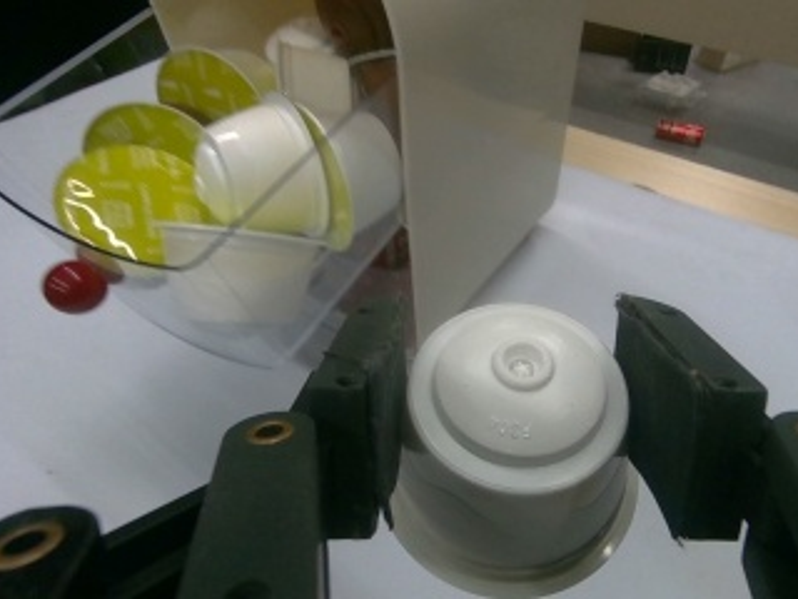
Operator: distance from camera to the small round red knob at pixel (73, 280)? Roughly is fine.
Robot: 0.17 metres
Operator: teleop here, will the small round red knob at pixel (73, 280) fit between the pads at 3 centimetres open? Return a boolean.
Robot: True
